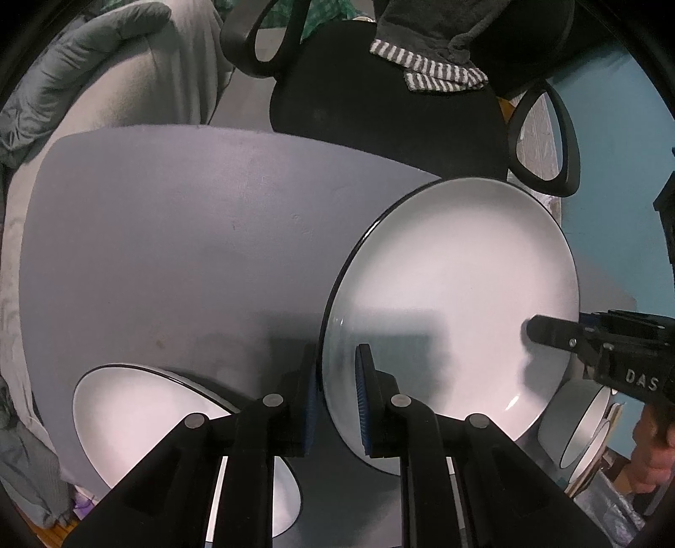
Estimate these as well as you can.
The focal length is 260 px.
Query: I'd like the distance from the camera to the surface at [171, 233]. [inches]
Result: 4.6
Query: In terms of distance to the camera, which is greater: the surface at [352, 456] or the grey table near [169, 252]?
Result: surface at [352, 456]
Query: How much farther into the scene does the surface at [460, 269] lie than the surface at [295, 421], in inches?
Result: 2.4
